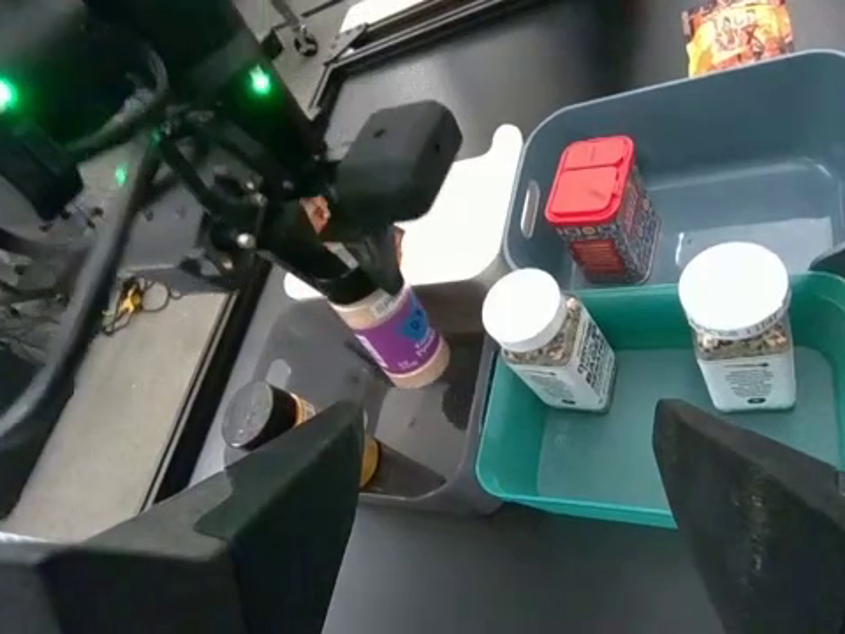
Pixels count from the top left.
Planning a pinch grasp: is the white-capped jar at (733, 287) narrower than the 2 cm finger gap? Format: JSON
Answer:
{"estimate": false}
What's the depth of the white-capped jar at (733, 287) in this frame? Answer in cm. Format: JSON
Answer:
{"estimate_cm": 25.3}
